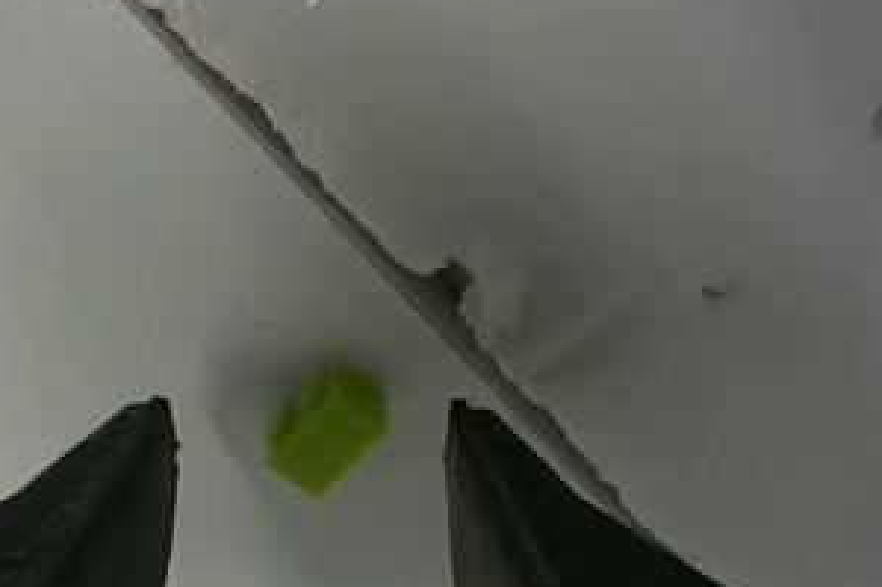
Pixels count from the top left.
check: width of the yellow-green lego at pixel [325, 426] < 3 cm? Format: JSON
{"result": true}

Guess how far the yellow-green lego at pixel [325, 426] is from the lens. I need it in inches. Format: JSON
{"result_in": 6.3}

